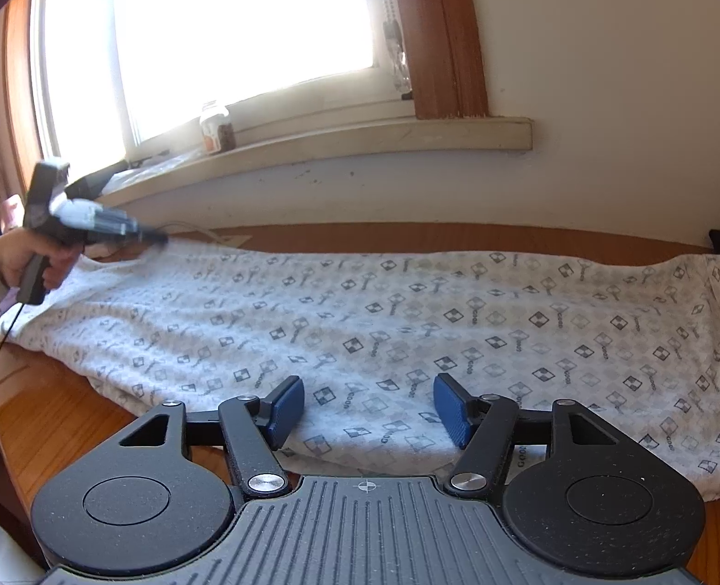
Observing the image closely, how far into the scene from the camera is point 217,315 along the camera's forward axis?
24.2 centimetres

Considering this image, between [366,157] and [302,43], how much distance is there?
0.844 feet

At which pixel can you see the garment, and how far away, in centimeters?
(408, 343), 18.5 centimeters

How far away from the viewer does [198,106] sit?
521mm

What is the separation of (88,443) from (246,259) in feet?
0.70

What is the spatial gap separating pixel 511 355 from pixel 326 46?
1.551 feet

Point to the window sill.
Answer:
(362, 140)

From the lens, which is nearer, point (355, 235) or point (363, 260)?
point (363, 260)

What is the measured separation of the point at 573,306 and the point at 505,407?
5.24 inches

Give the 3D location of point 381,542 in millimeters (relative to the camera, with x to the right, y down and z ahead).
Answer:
(3, 38, 43)

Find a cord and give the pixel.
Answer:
[180, 223]

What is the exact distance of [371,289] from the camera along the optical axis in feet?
0.78

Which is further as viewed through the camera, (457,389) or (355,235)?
(355,235)

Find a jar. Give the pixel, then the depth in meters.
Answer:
[217, 129], 0.429 meters

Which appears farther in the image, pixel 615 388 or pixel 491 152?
pixel 491 152

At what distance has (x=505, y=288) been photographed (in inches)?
8.28

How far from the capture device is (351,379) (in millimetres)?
169

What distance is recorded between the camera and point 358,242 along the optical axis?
33.7cm

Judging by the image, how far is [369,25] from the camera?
1.128 ft

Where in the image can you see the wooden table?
[54, 426]

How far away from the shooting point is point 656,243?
247 millimetres

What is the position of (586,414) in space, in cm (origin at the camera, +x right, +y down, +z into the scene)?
(6.2, 3.3, 7.5)
